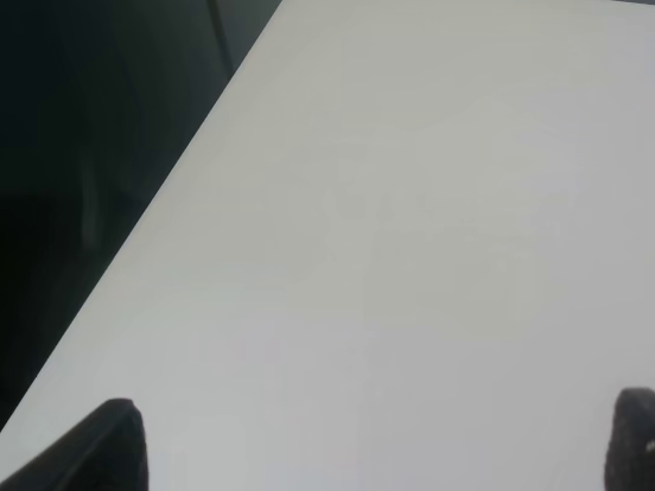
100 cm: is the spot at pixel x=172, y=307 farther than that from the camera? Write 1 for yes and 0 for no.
0
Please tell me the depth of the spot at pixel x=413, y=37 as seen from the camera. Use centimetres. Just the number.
61.7
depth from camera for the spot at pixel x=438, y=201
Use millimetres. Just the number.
495
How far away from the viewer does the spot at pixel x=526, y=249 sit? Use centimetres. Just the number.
46.3
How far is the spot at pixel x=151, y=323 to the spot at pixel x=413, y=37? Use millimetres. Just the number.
336
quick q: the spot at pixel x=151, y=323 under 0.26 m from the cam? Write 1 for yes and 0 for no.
0
